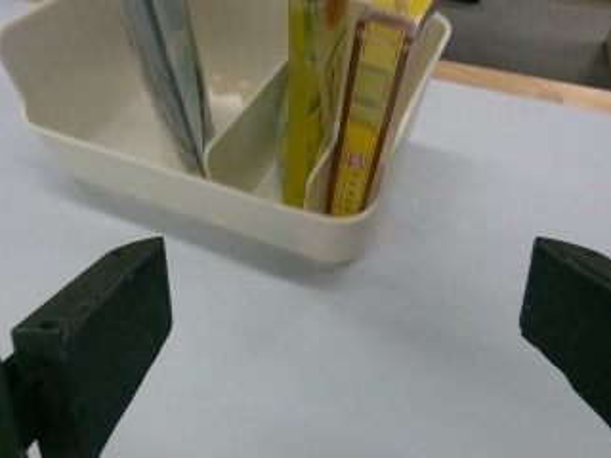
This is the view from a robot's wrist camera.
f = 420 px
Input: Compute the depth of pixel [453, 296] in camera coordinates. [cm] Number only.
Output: 23
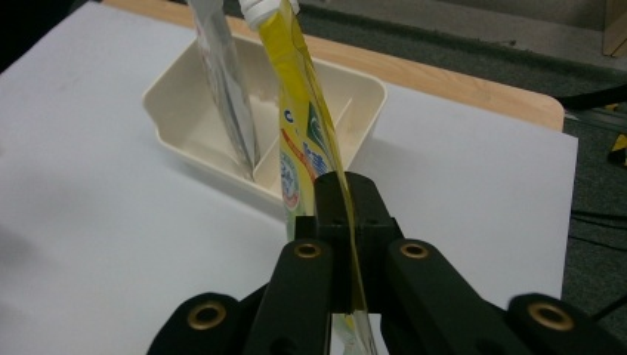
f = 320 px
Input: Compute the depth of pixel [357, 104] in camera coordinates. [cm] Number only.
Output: 35
